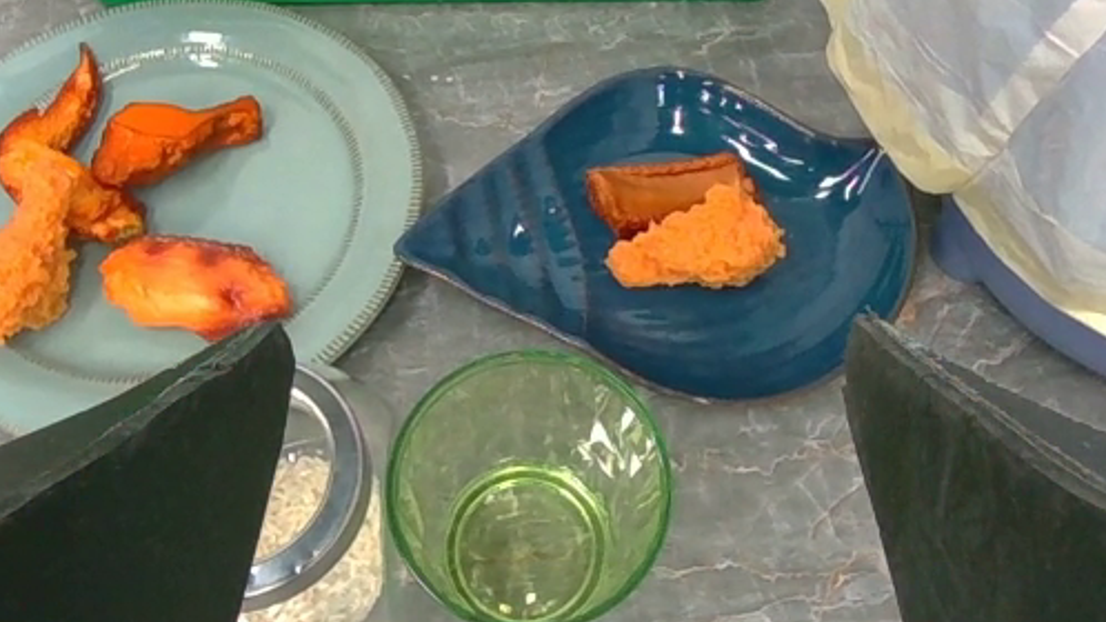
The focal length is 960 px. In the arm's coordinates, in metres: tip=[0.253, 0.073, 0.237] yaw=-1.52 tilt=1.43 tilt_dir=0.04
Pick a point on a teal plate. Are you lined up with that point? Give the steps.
Teal plate: at (312, 194)
Going straight down, the gripper lands at: (539, 610)
Gap right in the picture ~ -0.103 m
Gap up in the picture ~ 0.169 m
Picture right, in the arm's axes = (cos(yaw), sin(yaw)) = (cos(-1.52), sin(-1.52)) = (0.051, -0.999)
Picture up, in the arm's axes = (-sin(yaw), cos(yaw)) = (0.999, 0.051)
Move = gap right * picture right + gap up * picture up = -0.103 * (0.051, -0.999) + 0.169 * (0.999, 0.051) = (0.164, 0.112) m
Goal = tip + move = (0.253, 0.073) + (0.164, 0.112) = (0.417, 0.185) m
Distance to move = sqrt(0.164**2 + 0.112**2) = 0.199 m
Lined up (within 0.02 m)? 0.199 >= 0.02, so no
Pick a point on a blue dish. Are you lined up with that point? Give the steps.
Blue dish: at (509, 238)
Going straight down, the gripper lands at: (539, 610)
Gap right in the picture ~ -0.016 m
Gap up in the picture ~ 0.146 m
Picture right, in the arm's axes = (cos(yaw), sin(yaw)) = (cos(-1.52), sin(-1.52)) = (0.051, -0.999)
Picture up, in the arm's axes = (-sin(yaw), cos(yaw)) = (0.999, 0.051)
Move = gap right * picture right + gap up * picture up = -0.016 * (0.051, -0.999) + 0.146 * (0.999, 0.051) = (0.145, 0.023) m
Goal = tip + move = (0.253, 0.073) + (0.145, 0.023) = (0.398, 0.096) m
Distance to move = sqrt(0.145**2 + 0.023**2) = 0.147 m
Lined up (within 0.02 m)? 0.147 >= 0.02, so no
